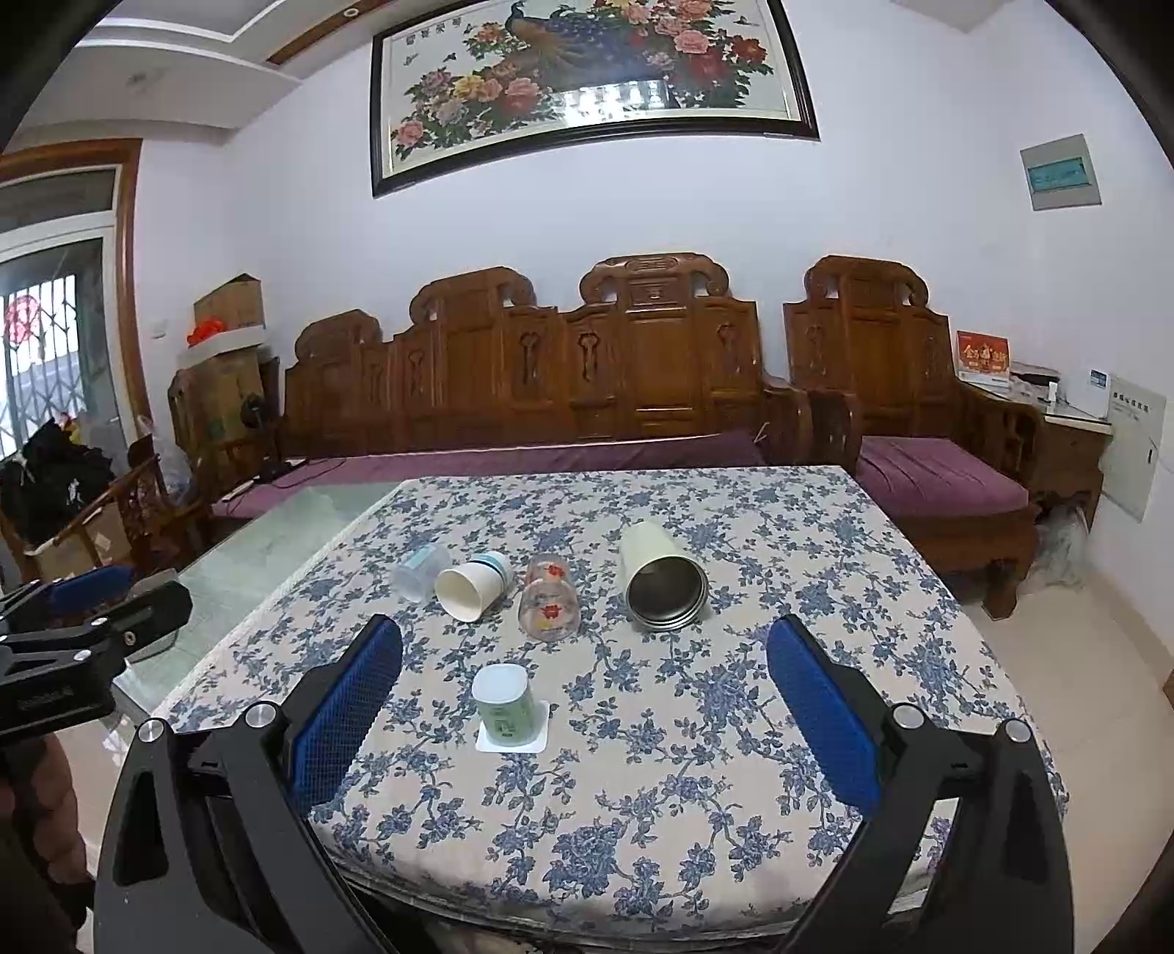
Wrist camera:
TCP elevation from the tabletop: 9.7 inches.
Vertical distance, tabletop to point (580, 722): 0.0 inches.
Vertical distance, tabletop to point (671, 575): 2.3 inches.
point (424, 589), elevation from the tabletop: 0.8 inches.
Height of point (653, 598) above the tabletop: 1.4 inches.
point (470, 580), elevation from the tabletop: 2.3 inches.
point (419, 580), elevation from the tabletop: 1.4 inches.
